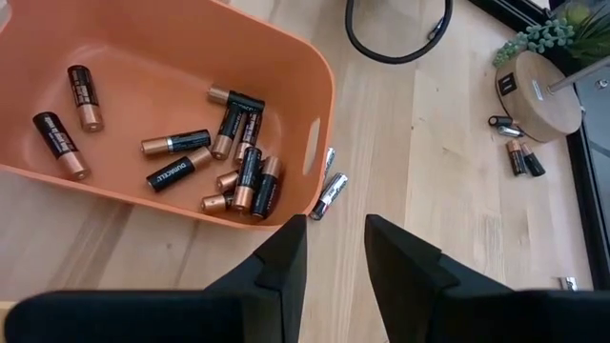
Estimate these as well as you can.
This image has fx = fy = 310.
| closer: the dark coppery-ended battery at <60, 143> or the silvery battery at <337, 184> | The dark coppery-ended battery |
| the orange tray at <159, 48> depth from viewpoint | 241 mm |
